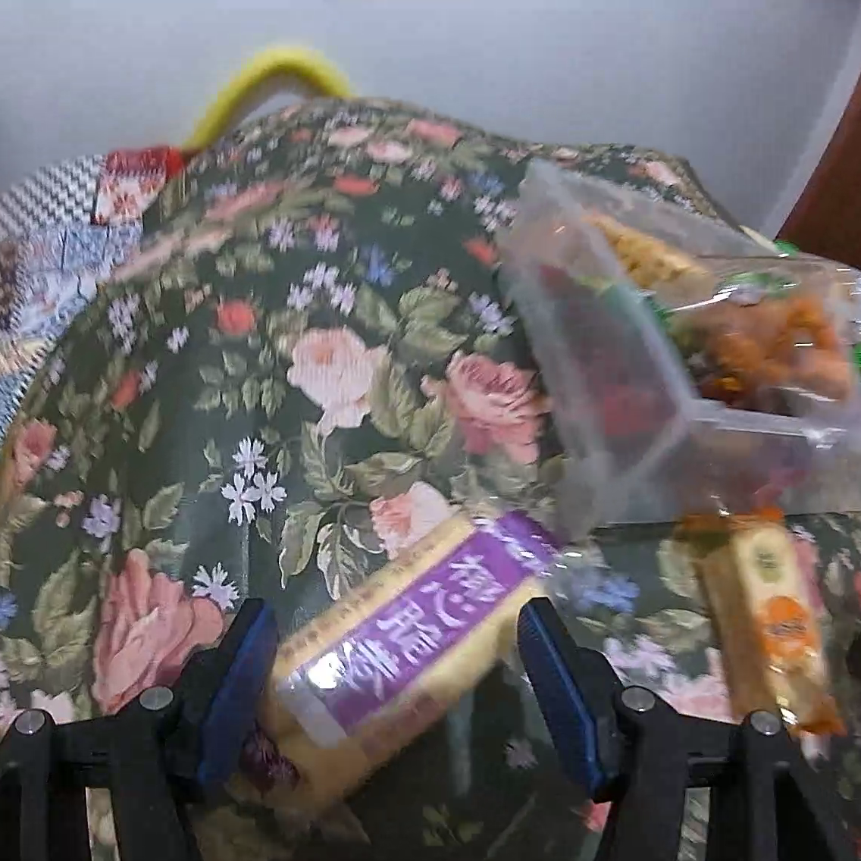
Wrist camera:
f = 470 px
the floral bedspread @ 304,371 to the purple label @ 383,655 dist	10.8 centimetres
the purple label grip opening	2.0 centimetres
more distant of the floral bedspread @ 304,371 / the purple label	The floral bedspread
